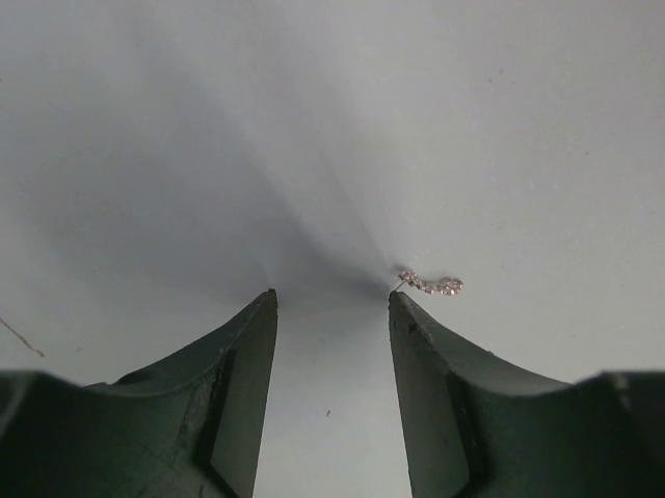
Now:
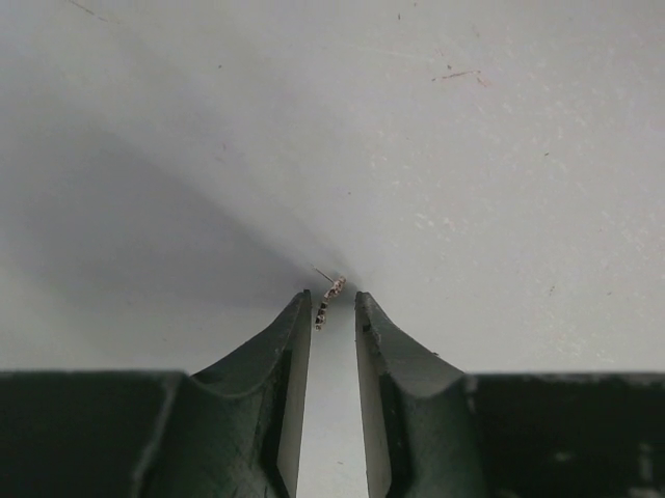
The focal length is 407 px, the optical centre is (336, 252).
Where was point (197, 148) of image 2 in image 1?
[477, 62]
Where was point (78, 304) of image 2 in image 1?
[286, 183]
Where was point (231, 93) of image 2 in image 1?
[531, 19]
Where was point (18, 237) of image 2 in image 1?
[264, 93]
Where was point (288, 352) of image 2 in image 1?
on the gripper
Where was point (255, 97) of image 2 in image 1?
[550, 30]
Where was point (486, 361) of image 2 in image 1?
[630, 360]
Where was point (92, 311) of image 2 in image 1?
[296, 195]
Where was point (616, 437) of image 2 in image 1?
on the gripper
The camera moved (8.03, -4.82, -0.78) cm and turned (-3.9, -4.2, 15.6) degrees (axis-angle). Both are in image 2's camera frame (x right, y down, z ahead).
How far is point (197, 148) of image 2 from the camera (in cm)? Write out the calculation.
Match in image 1: (477, 62)
Lens distortion: small
Without the rotation = (477, 62) rotated by (3.9, 4.2, -15.6) degrees = (453, -15)
Shift in x = 453 - 197 = 256 px
Pixels from centre = 453 - 336 = 117 px
Depth = (focal length · move right - pixels from centre · move ahead) / shift = (407 · 8.03 - 117 · (-0.78)) / 256 = (3268.21 - (-91.26)) / 256 = 3359.47 / 256 = 13.1 cm
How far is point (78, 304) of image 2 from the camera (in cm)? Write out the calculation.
Match in image 1: (286, 183)
Lens distortion: small
Without the rotation = (286, 183) rotated by (3.9, 4.2, -15.6) degrees = (295, 167)
Shift in x = 295 - 78 = 217 px
Pixels from centre = 295 - 336 = -41 px
Depth = (focal length · move right - pixels from centre · move ahead) / shift = (407 · 8.03 - (-41) · (-0.78)) / 217 = (3268.21 - 31.98) / 217 = 3236.23 / 217 = 14.9 cm
